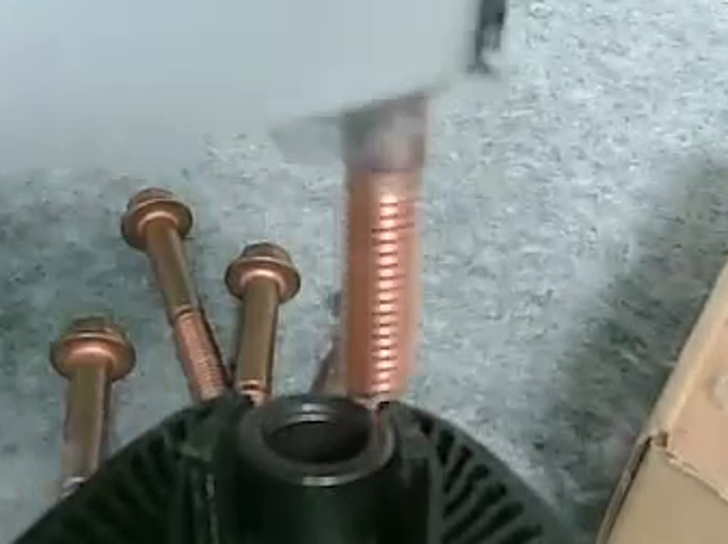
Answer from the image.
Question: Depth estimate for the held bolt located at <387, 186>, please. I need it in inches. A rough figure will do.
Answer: 5 inches

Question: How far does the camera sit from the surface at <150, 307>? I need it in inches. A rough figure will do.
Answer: 10 inches

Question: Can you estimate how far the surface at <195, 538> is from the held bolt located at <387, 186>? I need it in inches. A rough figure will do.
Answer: 2 inches

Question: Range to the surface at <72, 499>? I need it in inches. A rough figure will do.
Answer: 4 inches

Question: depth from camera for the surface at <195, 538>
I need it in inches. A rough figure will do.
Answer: 4 inches

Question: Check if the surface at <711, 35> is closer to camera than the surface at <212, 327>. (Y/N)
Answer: N

